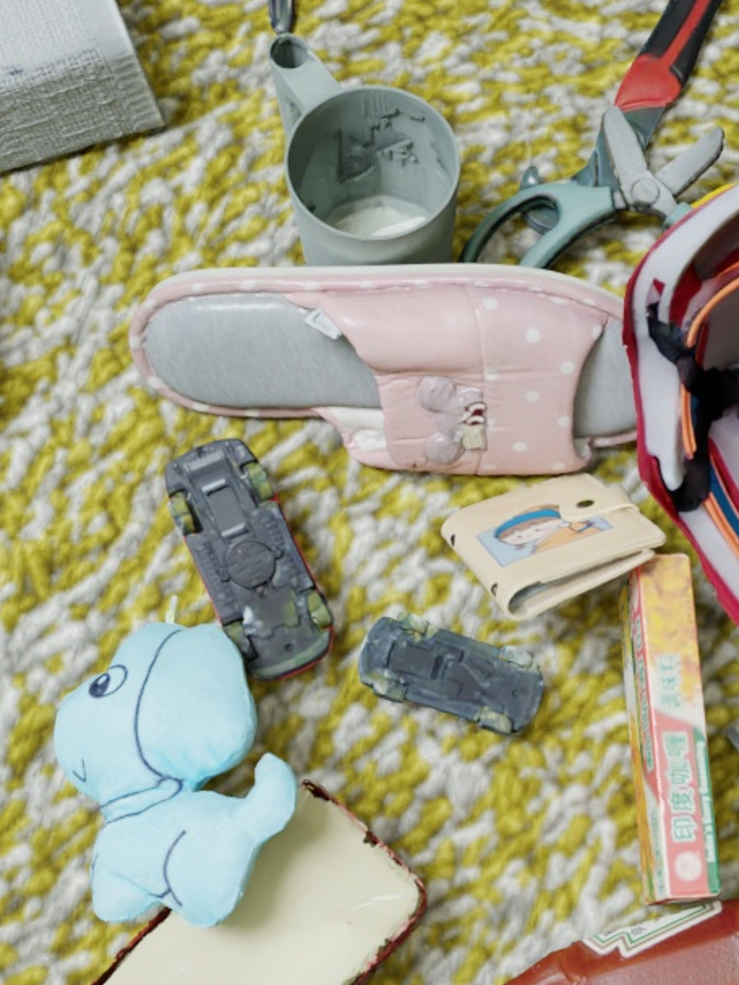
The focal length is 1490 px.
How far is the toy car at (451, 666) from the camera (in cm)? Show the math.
Opposite edges: (363, 645), (540, 703)
Physical size ≈ 9.1 cm
Size in pixels = sqrt((540 - 363)^2 + (703 - 645)^2) = 186 px
Depth = focal length * physical size / size in pixels = 1490 * 9.1 / 186 = 72.9 cm
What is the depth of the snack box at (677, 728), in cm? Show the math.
Opposite edges: (651, 560), (684, 901)
Physical size ≈ 16.2 cm
Size in pixels = sqrt((684 - 651)^2 + (901 - 560)^2) = 343 px
Depth = focal length * physical size / size in pixels = 1490 * 16.2 / 343 = 70.4 cm
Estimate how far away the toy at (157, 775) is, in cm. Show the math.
Opposite edges: (199, 625), (201, 928)
Physical size ≈ 13.6 cm
Size in pixels = sqrt((201 - 199)^2 + (928 - 625)^2) = 303 px
Depth = focal length * physical size / size in pixels = 1490 * 13.6 / 303 = 66.9 cm
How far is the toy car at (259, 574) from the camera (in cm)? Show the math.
Opposite edges: (197, 446), (301, 670)
Physical size ≈ 12.1 cm
Size in pixels = sqrt((301 - 197)^2 + (670 - 446)^2) = 247 px
Depth = focal length * physical size / size in pixels = 1490 * 12.1 / 247 = 73.0 cm
